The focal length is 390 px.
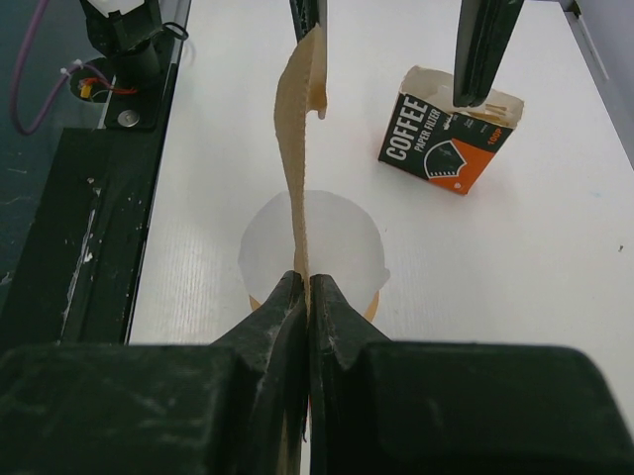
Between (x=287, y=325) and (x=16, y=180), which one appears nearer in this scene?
(x=287, y=325)

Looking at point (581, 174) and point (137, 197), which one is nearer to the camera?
point (137, 197)

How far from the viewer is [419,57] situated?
25.70 inches

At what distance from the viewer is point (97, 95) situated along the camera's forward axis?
0.561m

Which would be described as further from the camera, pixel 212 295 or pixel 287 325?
pixel 212 295

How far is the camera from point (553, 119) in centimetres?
61.5

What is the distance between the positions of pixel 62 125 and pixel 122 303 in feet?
0.930

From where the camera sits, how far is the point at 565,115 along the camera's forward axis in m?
0.621

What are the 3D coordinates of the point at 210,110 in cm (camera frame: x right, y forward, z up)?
(-15.3, 57.1, 18.3)

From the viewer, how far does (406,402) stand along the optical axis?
0.099 ft

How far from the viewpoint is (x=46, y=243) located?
46.1 cm

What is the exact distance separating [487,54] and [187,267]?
1.364 feet

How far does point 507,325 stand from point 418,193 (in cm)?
20.1

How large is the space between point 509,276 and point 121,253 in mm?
482

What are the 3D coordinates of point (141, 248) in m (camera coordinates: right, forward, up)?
(-0.211, 0.472, -0.018)

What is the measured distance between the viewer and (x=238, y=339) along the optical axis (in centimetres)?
8.2

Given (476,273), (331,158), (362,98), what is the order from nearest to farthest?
(476,273)
(331,158)
(362,98)

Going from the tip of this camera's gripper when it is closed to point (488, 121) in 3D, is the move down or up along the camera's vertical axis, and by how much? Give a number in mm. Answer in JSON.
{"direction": "up", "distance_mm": 144}

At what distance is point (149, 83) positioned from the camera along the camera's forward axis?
564 mm

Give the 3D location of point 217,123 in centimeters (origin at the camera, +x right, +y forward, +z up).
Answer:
(-14.1, 56.1, 16.1)

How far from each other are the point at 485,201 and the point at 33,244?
582 millimetres

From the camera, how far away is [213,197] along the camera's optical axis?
1.669ft

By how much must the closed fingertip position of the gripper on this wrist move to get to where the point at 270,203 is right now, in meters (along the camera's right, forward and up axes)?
(-0.031, 0.147, 0.042)

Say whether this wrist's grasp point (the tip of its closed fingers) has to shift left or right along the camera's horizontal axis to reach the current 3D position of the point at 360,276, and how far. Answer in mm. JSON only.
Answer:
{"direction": "right", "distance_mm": 36}

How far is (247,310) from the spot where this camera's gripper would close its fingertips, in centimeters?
31.6

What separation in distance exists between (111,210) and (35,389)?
1.692ft

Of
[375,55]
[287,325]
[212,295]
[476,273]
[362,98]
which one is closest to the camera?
[287,325]
